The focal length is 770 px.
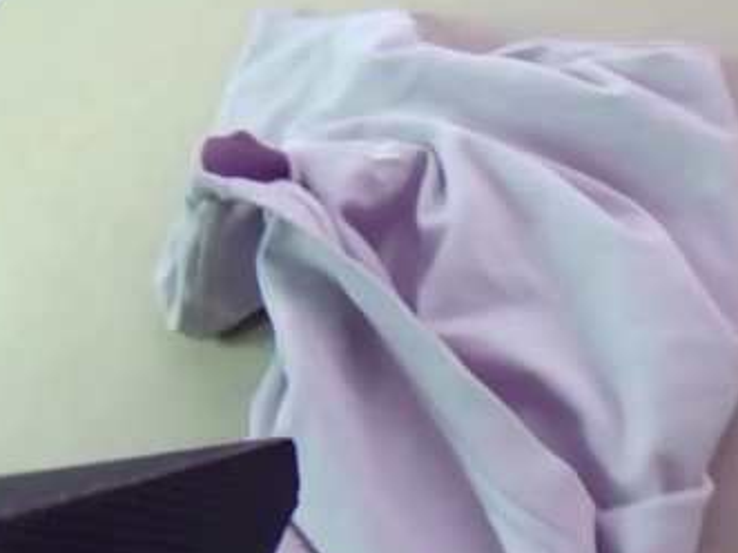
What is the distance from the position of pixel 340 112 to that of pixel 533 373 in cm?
16.6

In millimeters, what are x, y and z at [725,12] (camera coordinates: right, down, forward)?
(168, -130, 326)

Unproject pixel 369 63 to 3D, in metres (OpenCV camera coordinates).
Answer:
(-0.002, -0.095, 0.337)

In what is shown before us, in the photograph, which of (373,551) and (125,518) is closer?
(125,518)

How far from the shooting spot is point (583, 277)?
251 millimetres

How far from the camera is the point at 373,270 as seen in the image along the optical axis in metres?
0.271

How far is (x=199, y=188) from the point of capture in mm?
289

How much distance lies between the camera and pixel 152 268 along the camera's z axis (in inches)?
15.75

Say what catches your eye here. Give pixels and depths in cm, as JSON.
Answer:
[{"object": "shirt", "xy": [473, 319], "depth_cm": 25.6}]

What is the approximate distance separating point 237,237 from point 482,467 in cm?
13.2

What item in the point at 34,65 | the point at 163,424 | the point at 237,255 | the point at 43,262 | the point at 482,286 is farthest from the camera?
the point at 34,65

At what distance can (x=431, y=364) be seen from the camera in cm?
24.0

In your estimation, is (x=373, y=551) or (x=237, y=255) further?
(x=237, y=255)

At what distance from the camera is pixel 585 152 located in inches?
11.52

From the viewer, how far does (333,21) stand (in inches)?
16.34

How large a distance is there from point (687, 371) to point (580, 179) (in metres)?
0.090

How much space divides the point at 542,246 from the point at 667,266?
1.73 inches

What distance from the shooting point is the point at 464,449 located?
0.233 meters
